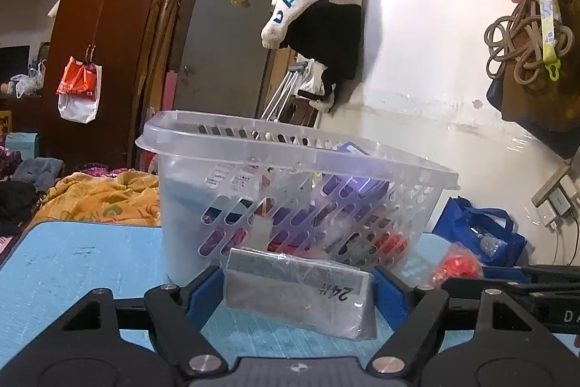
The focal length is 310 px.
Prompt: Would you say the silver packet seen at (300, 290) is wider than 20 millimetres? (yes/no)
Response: yes

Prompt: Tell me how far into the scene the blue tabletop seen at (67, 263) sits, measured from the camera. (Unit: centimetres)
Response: 21.7

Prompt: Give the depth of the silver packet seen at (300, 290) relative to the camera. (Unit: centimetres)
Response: 13.2

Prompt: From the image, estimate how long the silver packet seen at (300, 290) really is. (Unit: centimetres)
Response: 6.7

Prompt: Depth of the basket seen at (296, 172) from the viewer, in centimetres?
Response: 21.3

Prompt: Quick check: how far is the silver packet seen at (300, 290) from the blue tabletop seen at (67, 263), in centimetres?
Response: 22.3

